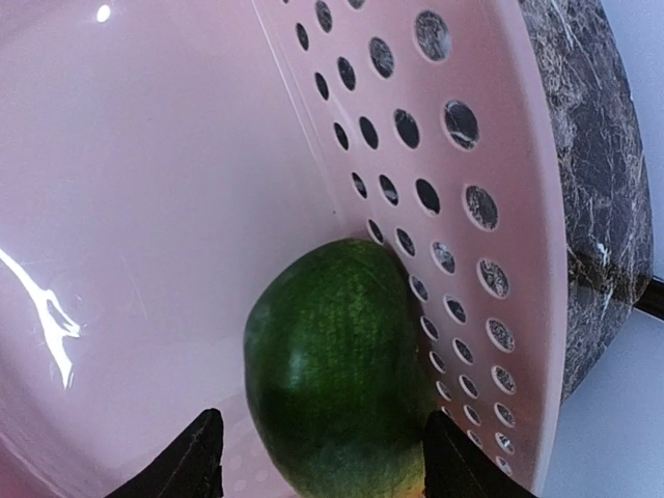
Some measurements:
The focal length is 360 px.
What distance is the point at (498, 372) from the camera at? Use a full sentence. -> The point at (498, 372) sits 7.5 cm from the camera.
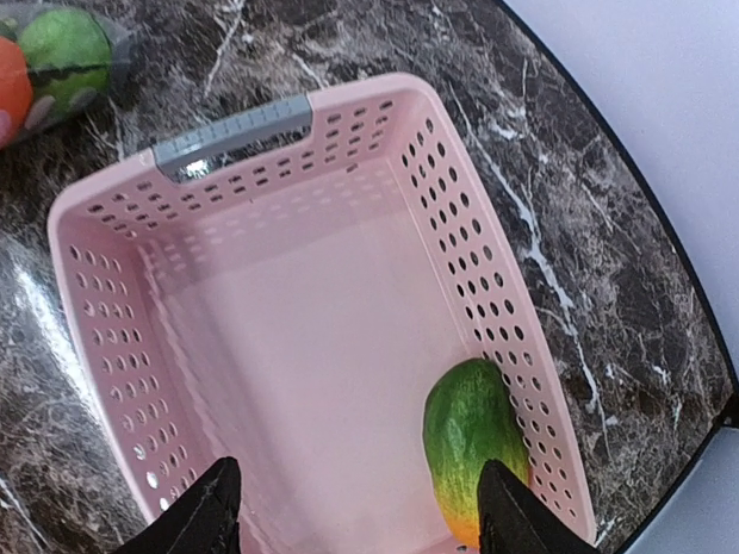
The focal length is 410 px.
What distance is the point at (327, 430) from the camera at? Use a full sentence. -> The point at (327, 430) sits 24.2 cm from the camera.
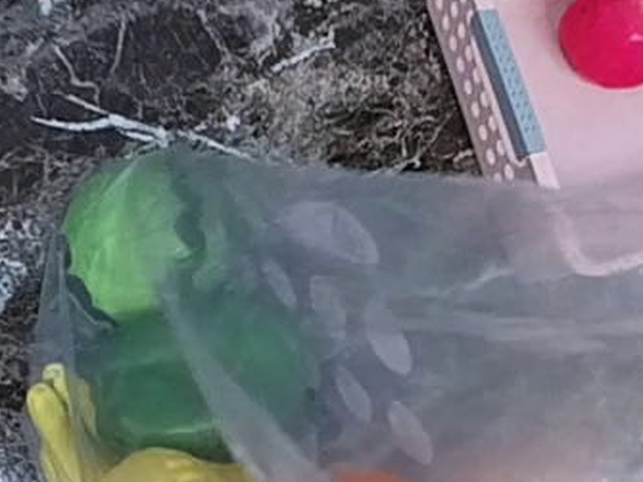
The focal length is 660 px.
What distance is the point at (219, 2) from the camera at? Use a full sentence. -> The point at (219, 2) sits 38.0 cm from the camera.
